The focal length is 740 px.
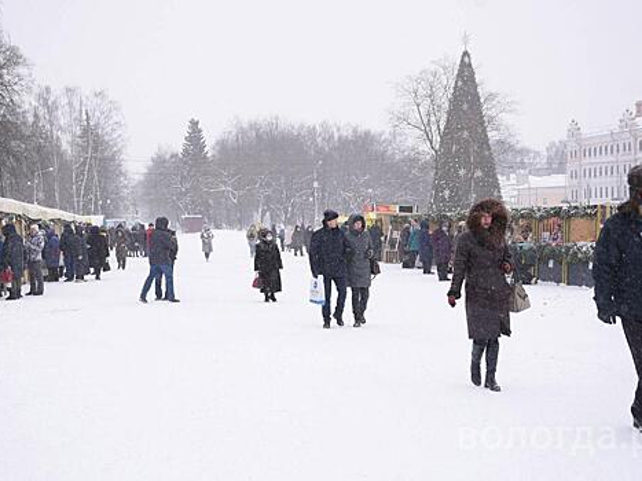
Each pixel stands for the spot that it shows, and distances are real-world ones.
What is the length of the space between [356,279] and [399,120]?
151ft

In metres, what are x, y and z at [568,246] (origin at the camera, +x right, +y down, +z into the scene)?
(6.24, 0.16, 18.97)

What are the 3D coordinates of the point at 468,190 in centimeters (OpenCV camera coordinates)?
(760, -260, 3864)

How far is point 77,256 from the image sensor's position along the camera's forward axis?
73.3ft

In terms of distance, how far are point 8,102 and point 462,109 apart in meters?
22.2

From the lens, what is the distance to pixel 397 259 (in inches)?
1272

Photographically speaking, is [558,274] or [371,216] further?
[371,216]

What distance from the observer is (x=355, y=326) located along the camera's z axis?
11.2 m

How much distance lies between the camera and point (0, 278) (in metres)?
16.5

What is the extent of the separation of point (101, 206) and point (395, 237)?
51.9 metres

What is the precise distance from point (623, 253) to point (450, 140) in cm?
3469

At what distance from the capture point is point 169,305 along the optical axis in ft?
48.0

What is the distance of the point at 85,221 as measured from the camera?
1583 inches

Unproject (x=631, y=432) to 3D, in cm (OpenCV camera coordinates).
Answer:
(224, 138, 544)

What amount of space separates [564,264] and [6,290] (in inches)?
558

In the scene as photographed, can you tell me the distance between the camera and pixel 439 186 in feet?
130

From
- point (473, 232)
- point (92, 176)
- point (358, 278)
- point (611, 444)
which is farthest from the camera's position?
point (92, 176)

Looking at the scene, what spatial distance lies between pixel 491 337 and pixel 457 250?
850mm

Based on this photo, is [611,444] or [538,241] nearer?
[611,444]

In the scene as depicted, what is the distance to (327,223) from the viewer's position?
10983 millimetres

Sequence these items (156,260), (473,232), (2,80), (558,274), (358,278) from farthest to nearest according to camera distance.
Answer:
(2,80), (558,274), (156,260), (358,278), (473,232)

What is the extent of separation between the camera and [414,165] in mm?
67360

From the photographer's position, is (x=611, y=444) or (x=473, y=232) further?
(x=473, y=232)
